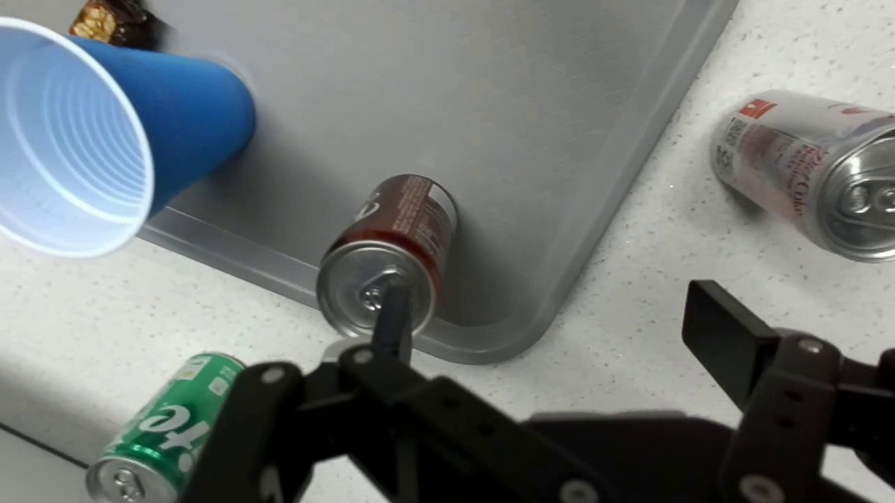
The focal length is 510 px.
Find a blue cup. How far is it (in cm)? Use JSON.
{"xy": [107, 177], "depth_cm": 25.5}
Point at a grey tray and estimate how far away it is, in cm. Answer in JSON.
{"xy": [505, 96], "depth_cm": 28.9}
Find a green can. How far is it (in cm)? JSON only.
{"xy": [138, 474], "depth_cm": 29.2}
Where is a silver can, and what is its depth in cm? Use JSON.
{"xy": [803, 147], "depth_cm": 20.6}
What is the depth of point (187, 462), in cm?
30.3
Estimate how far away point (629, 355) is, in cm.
34.9
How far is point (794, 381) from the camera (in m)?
0.093
